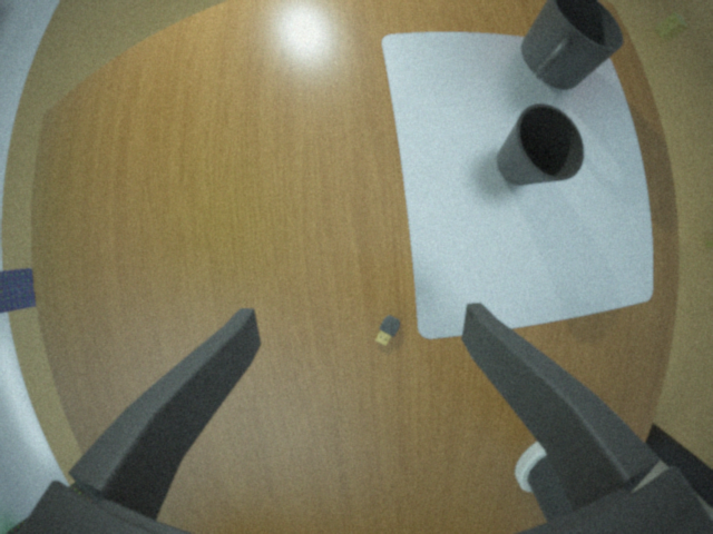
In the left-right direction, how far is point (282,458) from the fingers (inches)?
From here, 4 inches left.
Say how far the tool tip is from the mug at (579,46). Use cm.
approx 32 centimetres
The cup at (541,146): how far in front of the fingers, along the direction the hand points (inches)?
Roughly 5 inches.
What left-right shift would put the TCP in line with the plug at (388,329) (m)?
It's 0.03 metres right.
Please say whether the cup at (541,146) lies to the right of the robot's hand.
Yes
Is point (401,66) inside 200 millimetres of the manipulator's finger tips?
No
